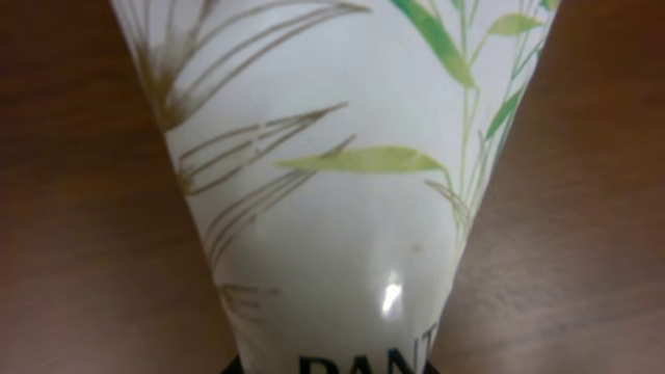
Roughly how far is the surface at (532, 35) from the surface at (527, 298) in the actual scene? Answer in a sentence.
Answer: A straight line from the surface at (532, 35) to the surface at (527, 298) would be 13.5 centimeters long.
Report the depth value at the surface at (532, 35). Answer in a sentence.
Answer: The camera sees the surface at (532, 35) at a depth of 15.7 centimeters.
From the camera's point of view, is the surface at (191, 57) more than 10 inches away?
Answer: No
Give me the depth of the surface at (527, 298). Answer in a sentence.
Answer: The surface at (527, 298) has a depth from the camera of 18.3 centimeters.
